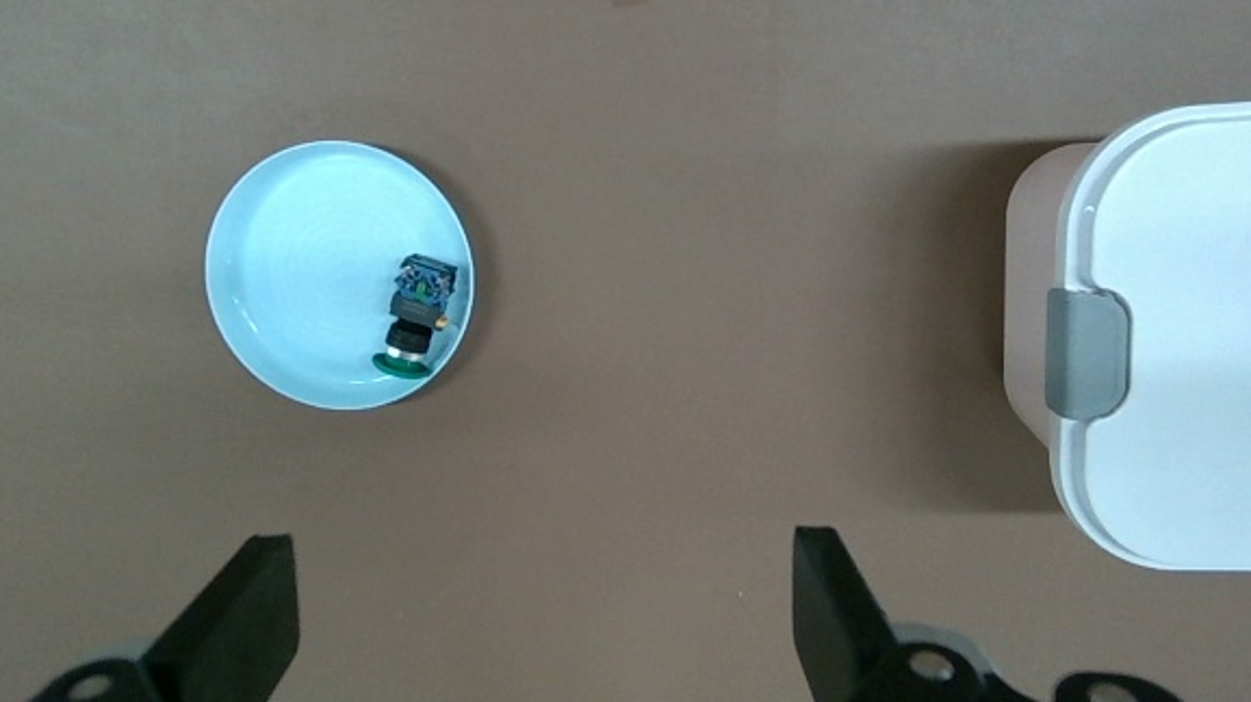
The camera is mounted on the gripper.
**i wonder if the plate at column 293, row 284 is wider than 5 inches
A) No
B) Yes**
B

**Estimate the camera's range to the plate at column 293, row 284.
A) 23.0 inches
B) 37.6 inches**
A

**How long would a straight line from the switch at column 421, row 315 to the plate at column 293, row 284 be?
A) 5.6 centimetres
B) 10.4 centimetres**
B

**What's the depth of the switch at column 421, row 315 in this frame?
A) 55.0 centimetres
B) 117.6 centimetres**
A

